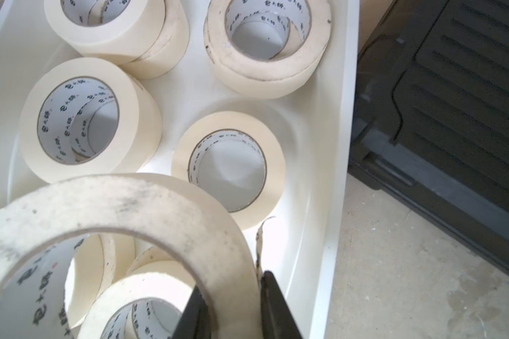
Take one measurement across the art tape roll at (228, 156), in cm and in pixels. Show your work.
Actual size ≈ 11.4 cm
Edge pixels: (189, 127), (279, 197)
Size in the image = sqrt((279 - 189)^2 + (197 - 127)^2) = 114 px
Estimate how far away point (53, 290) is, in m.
0.10
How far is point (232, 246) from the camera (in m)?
0.07
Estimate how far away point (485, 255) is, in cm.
19.4
